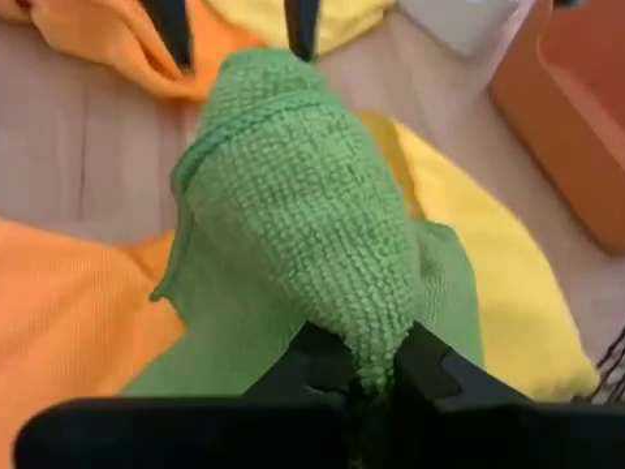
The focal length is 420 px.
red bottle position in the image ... No red bottle visible
